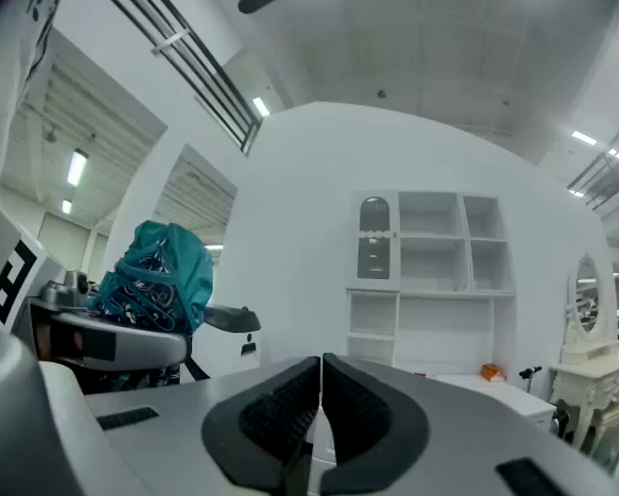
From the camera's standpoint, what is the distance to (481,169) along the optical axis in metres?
1.033

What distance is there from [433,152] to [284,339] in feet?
5.847

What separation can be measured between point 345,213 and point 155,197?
143.6cm

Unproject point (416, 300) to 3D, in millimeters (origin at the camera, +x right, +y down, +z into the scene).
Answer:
(630, 304, 962)

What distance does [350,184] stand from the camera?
4.380ft

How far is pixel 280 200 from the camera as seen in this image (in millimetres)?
1483

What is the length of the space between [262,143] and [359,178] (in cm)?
118.2

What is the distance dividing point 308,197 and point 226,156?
48.14 inches

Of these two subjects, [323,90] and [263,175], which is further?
[323,90]

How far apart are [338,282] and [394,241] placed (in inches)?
16.85

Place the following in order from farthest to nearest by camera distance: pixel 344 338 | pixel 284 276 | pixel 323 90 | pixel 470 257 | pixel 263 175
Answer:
pixel 323 90 → pixel 263 175 → pixel 284 276 → pixel 344 338 → pixel 470 257

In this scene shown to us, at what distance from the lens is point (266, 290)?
128.3 centimetres

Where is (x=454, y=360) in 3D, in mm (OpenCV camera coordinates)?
(833, 636, 775)

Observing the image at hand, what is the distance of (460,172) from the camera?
1.084 metres

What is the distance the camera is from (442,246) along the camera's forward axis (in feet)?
3.054

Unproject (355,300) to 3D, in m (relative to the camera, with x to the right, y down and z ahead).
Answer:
(0.279, 0.320, 1.075)

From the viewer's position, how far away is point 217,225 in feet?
5.766

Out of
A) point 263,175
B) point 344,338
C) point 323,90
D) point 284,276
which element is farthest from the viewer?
point 323,90

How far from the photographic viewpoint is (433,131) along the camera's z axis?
1.264m

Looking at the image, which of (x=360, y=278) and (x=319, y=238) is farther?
(x=319, y=238)

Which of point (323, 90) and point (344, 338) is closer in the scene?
point (344, 338)

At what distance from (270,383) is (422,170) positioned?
1539 mm

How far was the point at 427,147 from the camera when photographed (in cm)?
123.2
